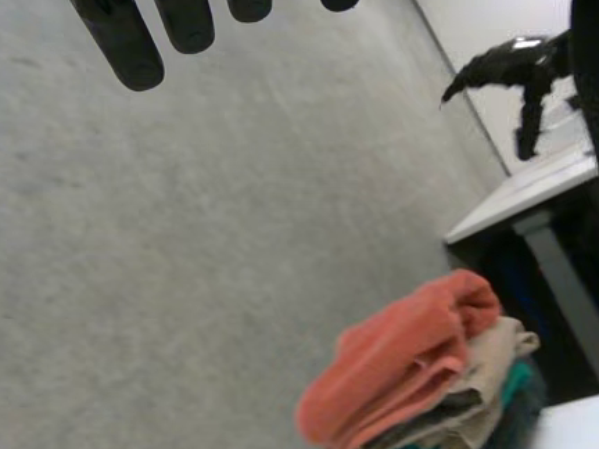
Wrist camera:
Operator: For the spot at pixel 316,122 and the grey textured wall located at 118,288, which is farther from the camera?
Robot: The spot at pixel 316,122
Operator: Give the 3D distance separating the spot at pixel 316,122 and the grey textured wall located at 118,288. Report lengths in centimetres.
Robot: 81 centimetres
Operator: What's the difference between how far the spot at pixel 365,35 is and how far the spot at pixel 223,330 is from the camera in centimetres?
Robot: 104 centimetres
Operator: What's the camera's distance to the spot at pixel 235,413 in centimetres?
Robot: 90 centimetres
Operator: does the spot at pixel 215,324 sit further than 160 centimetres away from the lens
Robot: No
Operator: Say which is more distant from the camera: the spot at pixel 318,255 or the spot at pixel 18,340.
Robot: The spot at pixel 318,255
